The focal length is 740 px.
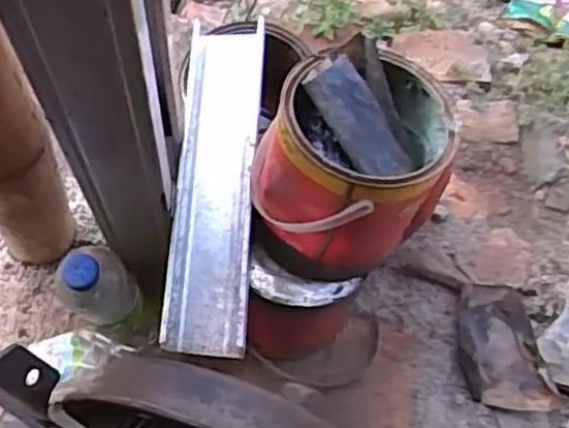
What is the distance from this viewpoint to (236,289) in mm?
698

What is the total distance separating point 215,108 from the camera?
2.583 ft

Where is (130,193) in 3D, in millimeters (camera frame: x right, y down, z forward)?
(-136, -18, 646)

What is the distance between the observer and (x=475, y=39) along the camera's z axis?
42.57 inches

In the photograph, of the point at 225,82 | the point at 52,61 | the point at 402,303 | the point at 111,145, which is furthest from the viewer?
the point at 402,303

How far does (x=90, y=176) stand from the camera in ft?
2.02

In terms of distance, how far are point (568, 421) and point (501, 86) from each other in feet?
1.47

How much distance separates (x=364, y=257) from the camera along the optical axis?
68.0 cm

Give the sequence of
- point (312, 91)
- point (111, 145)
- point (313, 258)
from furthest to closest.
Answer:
point (313, 258) > point (312, 91) > point (111, 145)

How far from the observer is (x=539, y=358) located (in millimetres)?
890

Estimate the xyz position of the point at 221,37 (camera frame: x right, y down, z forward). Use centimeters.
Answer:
(-7.0, -19.5, 81.4)

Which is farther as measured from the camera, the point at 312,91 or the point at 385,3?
the point at 385,3

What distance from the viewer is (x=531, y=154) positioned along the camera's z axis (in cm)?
102.2

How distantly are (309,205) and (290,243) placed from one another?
0.07m

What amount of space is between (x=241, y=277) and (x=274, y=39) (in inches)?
11.73

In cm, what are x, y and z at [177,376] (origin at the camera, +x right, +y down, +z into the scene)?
(-7.1, 10.8, 49.1)

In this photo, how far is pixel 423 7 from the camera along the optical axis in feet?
3.69

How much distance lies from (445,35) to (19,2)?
2.616 feet

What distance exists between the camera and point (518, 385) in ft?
2.92

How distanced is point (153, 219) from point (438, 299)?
385 millimetres

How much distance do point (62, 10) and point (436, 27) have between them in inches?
32.62

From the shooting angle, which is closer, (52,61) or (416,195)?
(52,61)

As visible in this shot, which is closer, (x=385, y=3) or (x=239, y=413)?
(x=239, y=413)
